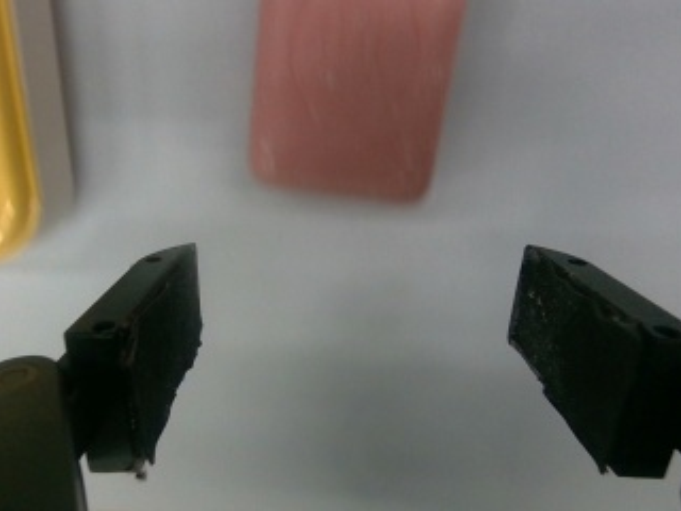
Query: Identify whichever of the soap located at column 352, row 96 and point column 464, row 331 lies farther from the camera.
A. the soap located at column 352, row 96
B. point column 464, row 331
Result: B. point column 464, row 331
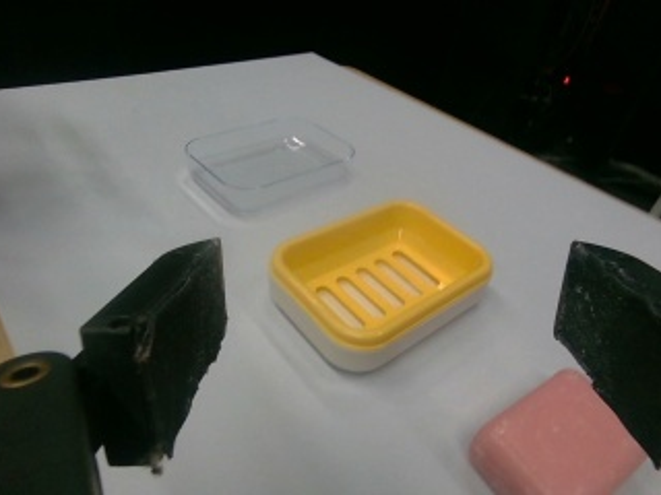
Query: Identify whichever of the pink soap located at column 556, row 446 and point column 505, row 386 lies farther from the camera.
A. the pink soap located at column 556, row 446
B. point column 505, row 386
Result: B. point column 505, row 386
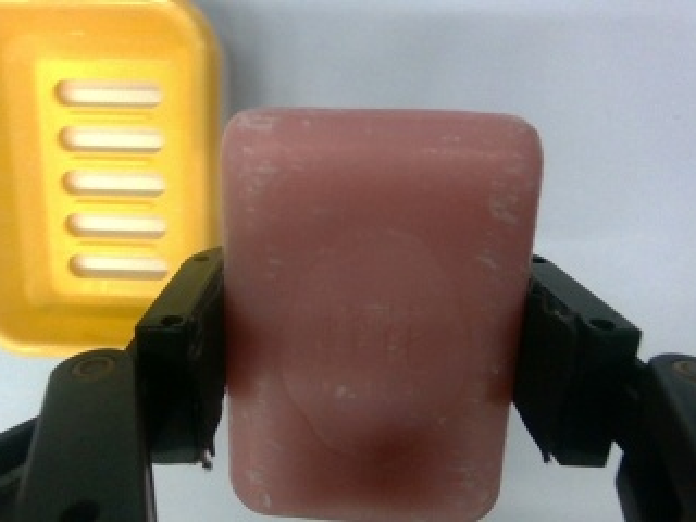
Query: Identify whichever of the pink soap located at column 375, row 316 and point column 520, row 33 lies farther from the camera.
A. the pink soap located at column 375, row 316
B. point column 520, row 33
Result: B. point column 520, row 33
